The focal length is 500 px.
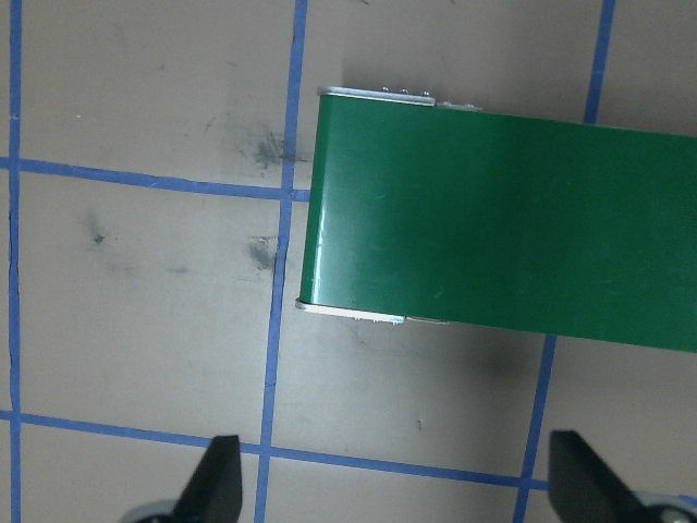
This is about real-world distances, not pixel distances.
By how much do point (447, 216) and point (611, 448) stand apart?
0.274 meters

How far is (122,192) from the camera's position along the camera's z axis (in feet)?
1.429

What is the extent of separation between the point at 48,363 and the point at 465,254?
0.390 meters

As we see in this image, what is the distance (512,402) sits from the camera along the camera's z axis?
44.6cm

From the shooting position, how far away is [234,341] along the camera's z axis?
17.76 inches

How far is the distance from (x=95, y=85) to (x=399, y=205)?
0.920 feet

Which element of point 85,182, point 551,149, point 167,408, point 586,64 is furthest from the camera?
point 167,408

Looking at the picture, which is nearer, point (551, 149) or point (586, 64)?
point (551, 149)

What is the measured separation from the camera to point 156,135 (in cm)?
42.7

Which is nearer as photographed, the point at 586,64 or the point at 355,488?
the point at 586,64

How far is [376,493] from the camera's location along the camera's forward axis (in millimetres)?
466

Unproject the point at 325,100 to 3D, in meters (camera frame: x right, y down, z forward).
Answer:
(-0.020, -0.109, 0.348)

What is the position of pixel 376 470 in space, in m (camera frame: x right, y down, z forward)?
(0.020, 0.195, 0.463)

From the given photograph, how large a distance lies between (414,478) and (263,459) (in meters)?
0.141

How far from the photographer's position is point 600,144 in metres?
0.344

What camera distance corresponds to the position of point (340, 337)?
445mm

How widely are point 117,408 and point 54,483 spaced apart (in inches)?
4.12

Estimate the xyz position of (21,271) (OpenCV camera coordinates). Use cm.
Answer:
(-30.0, 1.2, 45.2)

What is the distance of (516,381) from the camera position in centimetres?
44.3

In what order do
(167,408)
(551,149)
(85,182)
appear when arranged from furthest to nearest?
(167,408) → (85,182) → (551,149)

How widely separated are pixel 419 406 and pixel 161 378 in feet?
0.774

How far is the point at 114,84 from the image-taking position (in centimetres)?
42.2

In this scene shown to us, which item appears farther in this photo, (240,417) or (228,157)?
(240,417)
